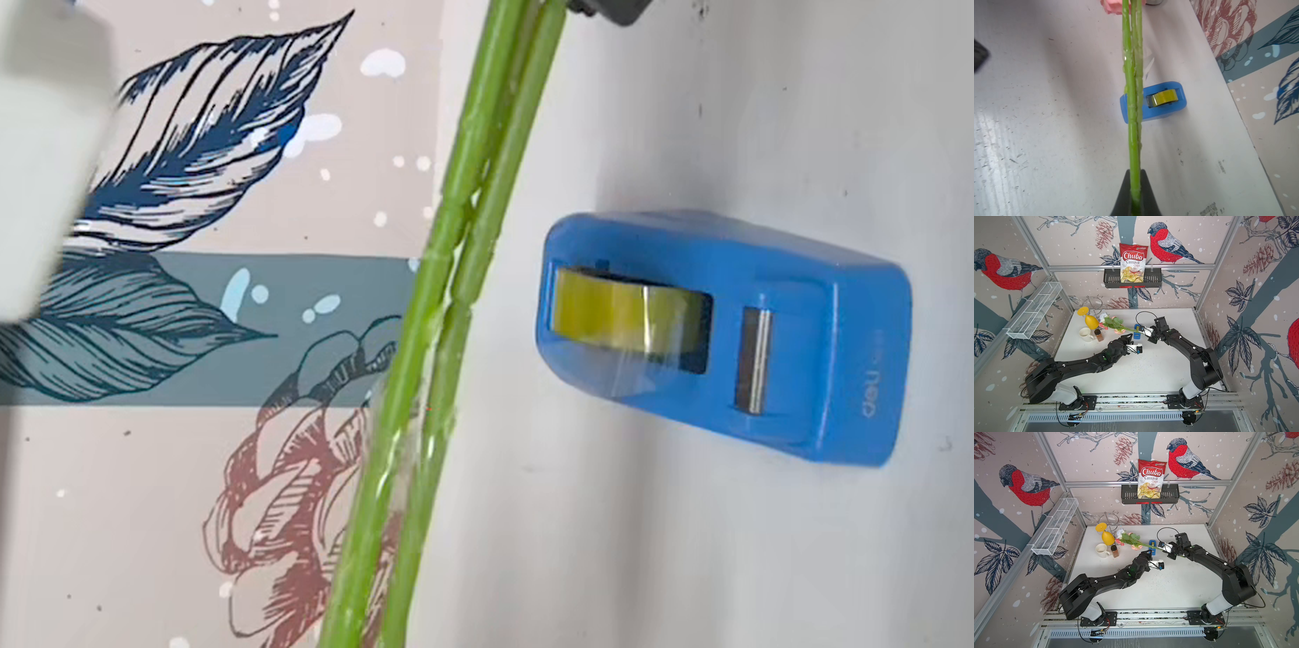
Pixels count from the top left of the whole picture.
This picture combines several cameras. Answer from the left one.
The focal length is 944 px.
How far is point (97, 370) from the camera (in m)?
0.535
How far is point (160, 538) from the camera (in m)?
0.543
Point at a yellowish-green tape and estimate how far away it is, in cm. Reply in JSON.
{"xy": [626, 312], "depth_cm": 27.7}
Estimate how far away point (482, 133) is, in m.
0.152
